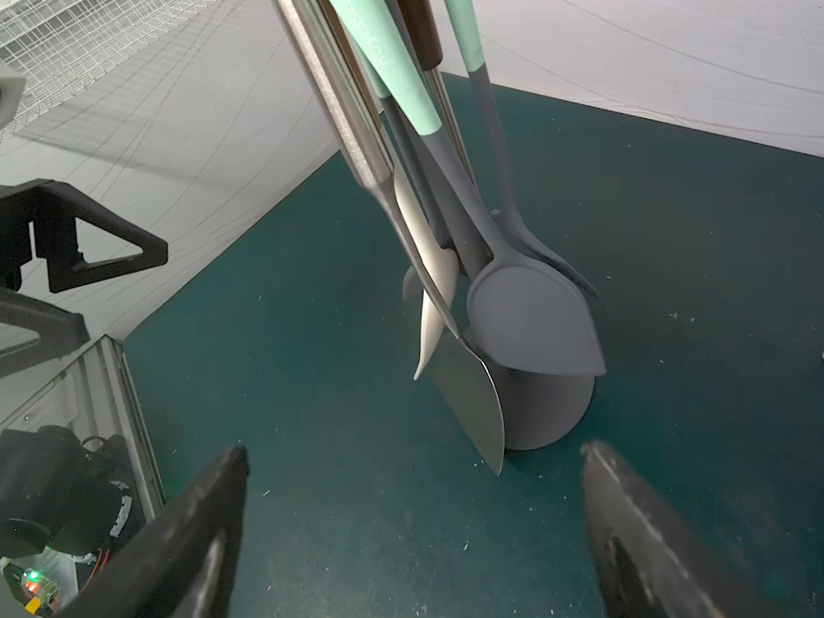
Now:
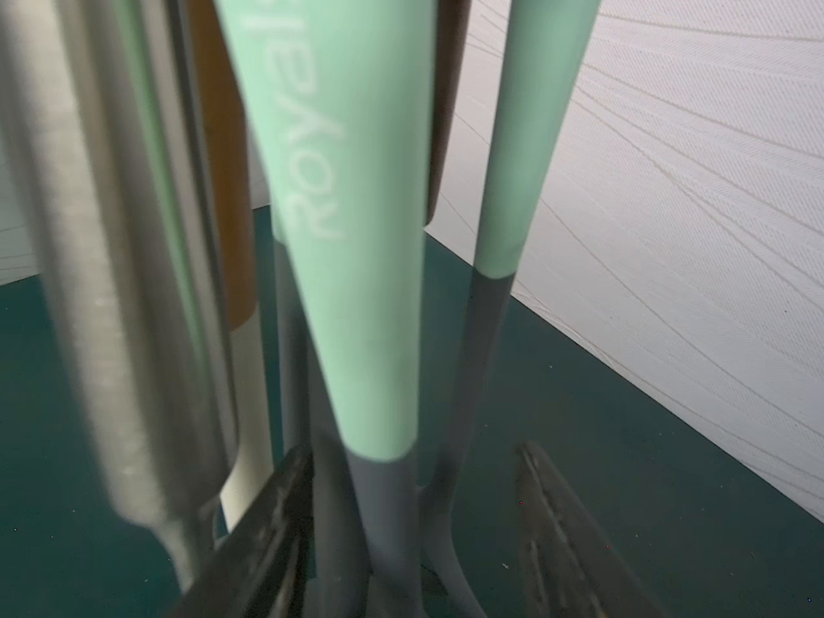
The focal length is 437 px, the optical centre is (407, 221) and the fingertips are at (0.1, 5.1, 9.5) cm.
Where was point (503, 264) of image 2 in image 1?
[470, 66]
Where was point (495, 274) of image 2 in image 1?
[469, 72]
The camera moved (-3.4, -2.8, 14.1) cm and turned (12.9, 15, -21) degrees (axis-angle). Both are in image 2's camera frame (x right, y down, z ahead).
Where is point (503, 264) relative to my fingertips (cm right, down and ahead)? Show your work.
In image 1: (470, 66)
Lens distortion: small
Corrected for the turn = (470, 66) rotated by (-12.9, -15, 21) degrees = (388, 180)
Parallax in x = 388 - 503 = -115 px
Pixels from centre = 388 - 407 = -19 px
Depth = (focal length * move right - pixels from centre * move ahead) / parallax = (437 * (-3.4) - (-19) * 14.1) / (-115) = (-1485.8 - (-267.9)) / (-115) = -1217.9 / (-115) = 10.6 cm
Right of the camera = (x - centre x) * depth / focal length = (503 - 407) * 10.6 / 437 = 2.3 cm
Down from the camera = (y - centre y) * depth / focal length = (264 - 221) * 10.6 / 437 = 1.0 cm
From the fingertips = (right, down, depth) - fingertips = (2.3, 1.0, 10.6) - (0.1, 5.1, 9.5) = (2.2, -4.1, 1.1) cm
Is that point where the fingertips would close? no
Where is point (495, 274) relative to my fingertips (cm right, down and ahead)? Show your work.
In image 1: (469, 72)
Lens distortion: small, but non-square pixels can throw off triangulation
Depth by eye ~ 9.9 cm
Right of the camera = (x - centre x) * depth / focal length = (495 - 407) * 9.9 / 437 = 2.0 cm
Down from the camera = (y - centre y) * depth / focal length = (274 - 221) * 9.9 / 437 = 1.2 cm
From the fingertips = (right, down, depth) - fingertips = (2.0, 1.2, 9.9) - (0.1, 5.1, 9.5) = (1.9, -3.9, 0.4) cm
Is that point where the fingertips would close? no
